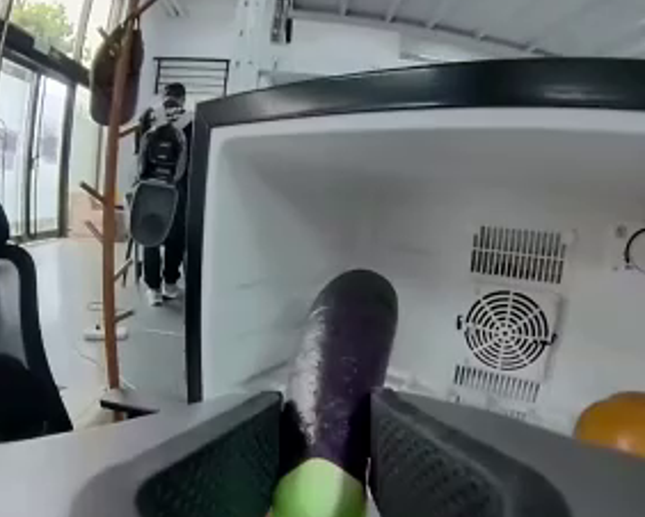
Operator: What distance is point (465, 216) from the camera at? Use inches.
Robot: ~12.8 inches
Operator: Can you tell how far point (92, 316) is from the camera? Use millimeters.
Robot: ~2322 millimeters
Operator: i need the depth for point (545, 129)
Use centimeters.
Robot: ~11.9 centimeters
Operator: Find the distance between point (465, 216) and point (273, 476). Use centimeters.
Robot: ~29.3 centimeters
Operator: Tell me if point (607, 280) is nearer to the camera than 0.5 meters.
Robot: yes
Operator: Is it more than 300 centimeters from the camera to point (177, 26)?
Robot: yes
